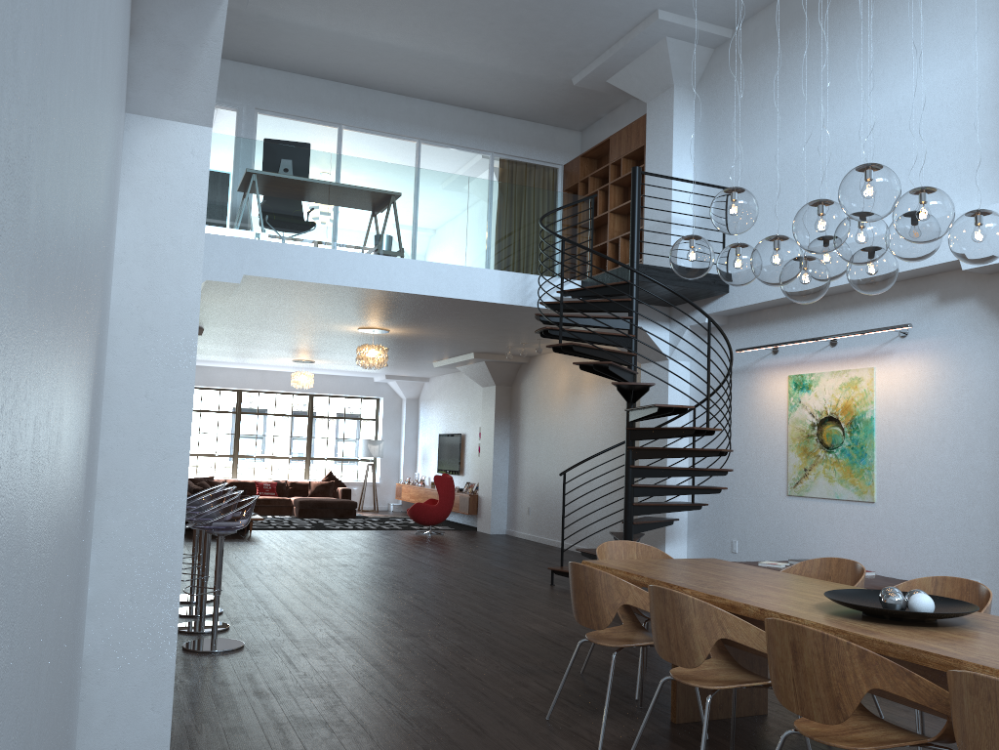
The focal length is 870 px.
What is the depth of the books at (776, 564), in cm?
781.3
